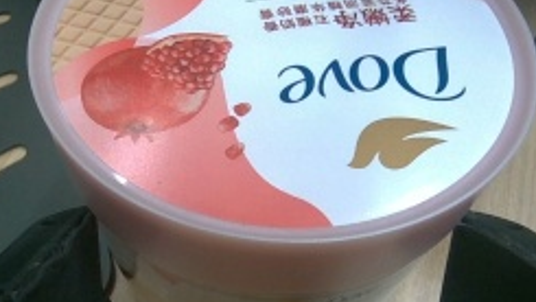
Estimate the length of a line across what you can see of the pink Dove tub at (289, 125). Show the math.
Actual span ≈ 6.6 cm
Opposite edges: (64, 157), (510, 157)
Apparent span = 510 − 64 = 446 px
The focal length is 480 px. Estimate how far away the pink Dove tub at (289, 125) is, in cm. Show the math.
Depth = focal length × actual span ÷ apparent span = 480 × 6.6 ÷ 446 = 7.1 cm
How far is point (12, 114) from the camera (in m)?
0.185
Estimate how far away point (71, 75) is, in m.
0.077
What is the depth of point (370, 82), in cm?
7.6
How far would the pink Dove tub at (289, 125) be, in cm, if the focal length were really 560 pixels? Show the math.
Depth = focal length × actual span ÷ apparent span = 560 × 6.6 ÷ 446 = 8.3 cm
